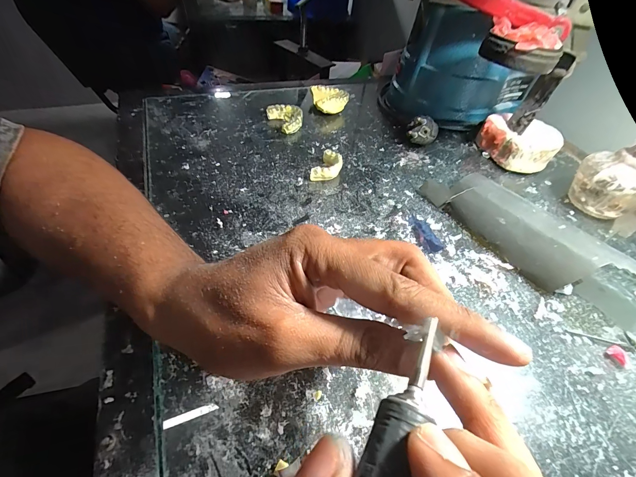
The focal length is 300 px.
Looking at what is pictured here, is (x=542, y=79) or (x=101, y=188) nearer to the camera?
(x=101, y=188)

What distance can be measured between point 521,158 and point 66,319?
1.316 m

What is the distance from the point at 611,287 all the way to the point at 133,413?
15.84 inches

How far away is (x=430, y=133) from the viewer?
39.1 centimetres

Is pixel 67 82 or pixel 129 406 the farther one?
pixel 67 82

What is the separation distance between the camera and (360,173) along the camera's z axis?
359 millimetres

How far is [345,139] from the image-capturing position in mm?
407

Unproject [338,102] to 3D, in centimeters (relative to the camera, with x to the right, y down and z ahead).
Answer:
(3.0, -20.2, 44.1)

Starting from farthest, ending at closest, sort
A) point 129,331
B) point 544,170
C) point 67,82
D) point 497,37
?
point 67,82 > point 544,170 > point 497,37 > point 129,331

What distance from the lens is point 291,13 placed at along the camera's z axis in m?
0.877

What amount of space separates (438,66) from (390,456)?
464 millimetres

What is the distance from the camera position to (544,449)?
18.5 cm

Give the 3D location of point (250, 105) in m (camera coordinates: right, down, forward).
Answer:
(-0.104, -0.205, 0.457)

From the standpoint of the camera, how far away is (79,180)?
0.706 feet

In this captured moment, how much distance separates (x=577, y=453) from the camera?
185 mm

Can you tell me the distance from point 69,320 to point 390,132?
1.178 meters

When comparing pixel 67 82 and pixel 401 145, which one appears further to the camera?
pixel 67 82

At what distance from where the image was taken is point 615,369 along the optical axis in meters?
0.223

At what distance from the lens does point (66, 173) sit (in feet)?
0.718

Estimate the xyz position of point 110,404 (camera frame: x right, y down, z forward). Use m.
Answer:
(-0.128, 0.102, 0.182)

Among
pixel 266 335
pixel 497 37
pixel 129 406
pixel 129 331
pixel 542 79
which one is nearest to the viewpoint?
pixel 266 335

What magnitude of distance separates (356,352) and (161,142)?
0.365 metres

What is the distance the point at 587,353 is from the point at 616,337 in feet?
0.120
